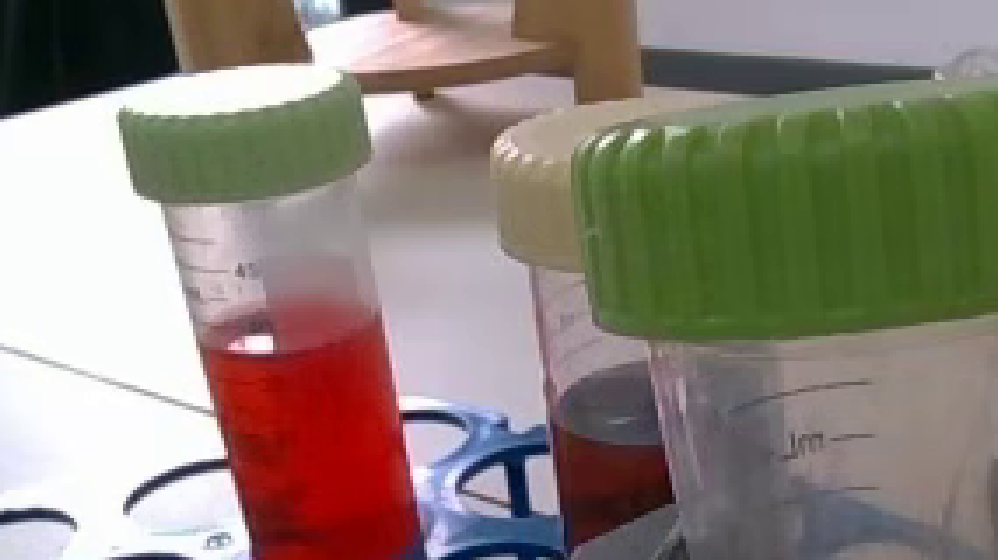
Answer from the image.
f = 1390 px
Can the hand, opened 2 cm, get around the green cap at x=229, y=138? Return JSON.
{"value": false}

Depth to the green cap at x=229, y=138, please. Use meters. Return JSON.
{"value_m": 0.182}

